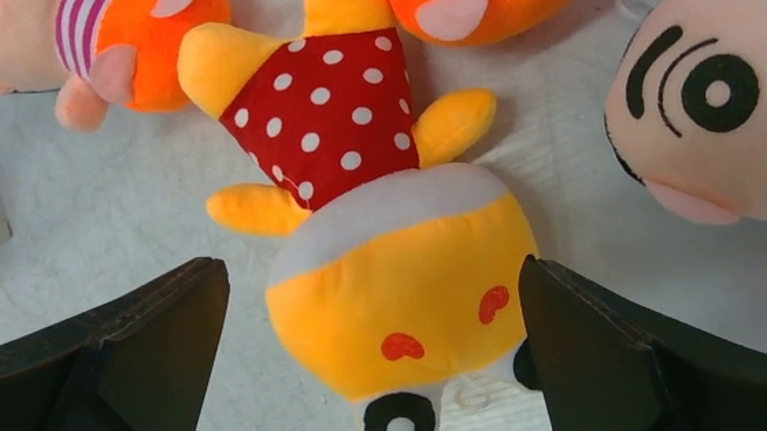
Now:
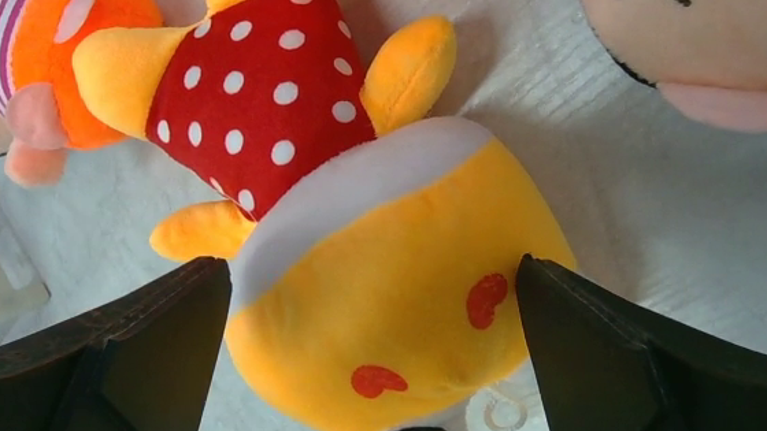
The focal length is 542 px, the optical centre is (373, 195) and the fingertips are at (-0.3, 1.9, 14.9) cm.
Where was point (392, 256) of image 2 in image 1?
[437, 256]
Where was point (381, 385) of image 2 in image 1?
[404, 351]
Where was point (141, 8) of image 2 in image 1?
[223, 5]
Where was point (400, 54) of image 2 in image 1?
[454, 109]
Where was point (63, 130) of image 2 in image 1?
[132, 90]
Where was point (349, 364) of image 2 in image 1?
[386, 330]
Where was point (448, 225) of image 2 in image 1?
[479, 244]
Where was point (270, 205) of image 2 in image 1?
[328, 199]
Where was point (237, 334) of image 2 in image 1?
[289, 295]
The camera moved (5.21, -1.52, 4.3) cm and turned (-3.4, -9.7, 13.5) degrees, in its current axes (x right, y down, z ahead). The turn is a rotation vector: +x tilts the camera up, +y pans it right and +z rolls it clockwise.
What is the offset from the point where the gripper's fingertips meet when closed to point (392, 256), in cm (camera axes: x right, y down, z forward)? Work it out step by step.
Match in image 1: (437, 256)
Lens distortion: small
Corrected for the turn = (437, 256) rotated by (3.4, 9.7, -13.5) degrees = (541, 197)
Shift in x = 541 - 392 = 149 px
Pixels from centre = 541 - 373 = 168 px
Depth = (focal length * move right - pixels from centre * move ahead) / shift = (542 * 5.21 - 168 * 4.3) / 149 = (2823.82 - 722.4) / 149 = 2101.42 / 149 = 14.1 cm
Right of the camera = (x - centre x) * depth / focal length = (392 - 373) * 14.1 / 542 = 0.5 cm
Down from the camera = (y - centre y) * depth / focal length = (256 - 195) * 14.1 / 542 = 1.6 cm
From the fingertips = (right, down, depth) - fingertips = (0.5, 1.6, 14.1) - (-0.3, 1.9, 14.9) = (0.8, -0.3, -0.8) cm
If I closed now, would that point be between the fingertips? yes
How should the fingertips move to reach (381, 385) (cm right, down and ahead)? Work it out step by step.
Match in image 1: (404, 351)
Lens distortion: small
Corrected for the turn = (404, 351) rotated by (3.4, 9.7, -13.5) degrees = (529, 298)
Shift in x = 529 - 381 = 148 px
Pixels from centre = 529 - 373 = 156 px
Depth = (focal length * move right - pixels from centre * move ahead) / shift = (542 * 5.21 - 156 * 4.3) / 148 = (2823.82 - 670.8) / 148 = 2153.02 / 148 = 14.5 cm
Right of the camera = (x - centre x) * depth / focal length = (381 - 373) * 14.5 / 542 = 0.2 cm
Down from the camera = (y - centre y) * depth / focal length = (385 - 195) * 14.5 / 542 = 5.1 cm
From the fingertips = (right, down, depth) - fingertips = (0.2, 5.1, 14.5) - (-0.3, 1.9, 14.9) = (0.5, 3.2, -0.4) cm
If I closed now, would that point be between the fingertips? maybe
